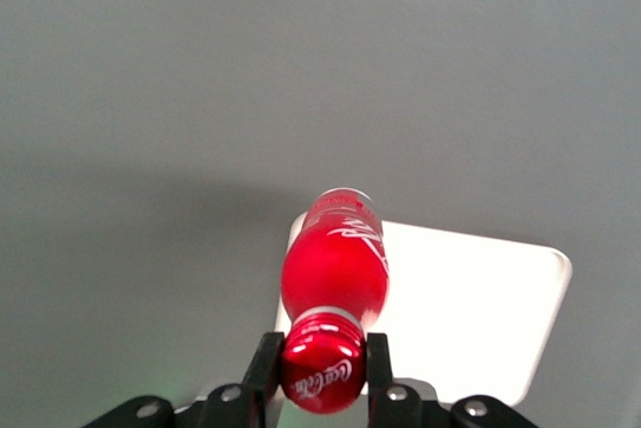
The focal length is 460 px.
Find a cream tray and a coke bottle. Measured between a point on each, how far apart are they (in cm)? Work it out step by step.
Cream tray: pixel (484, 319), depth ≈ 63.6 cm
Coke bottle: pixel (333, 272), depth ≈ 18.4 cm
Gap in the image plane ≈ 24.0 cm
Depth gap = 63.6 - 18.4 = 45.2 cm
Straight-line distance = √(gap in the image plane² + depth gap²) = √(24.0² + 45.2²) = 51.2 cm
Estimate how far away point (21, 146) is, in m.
0.515
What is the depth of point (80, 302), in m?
0.582
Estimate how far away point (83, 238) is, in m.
0.555
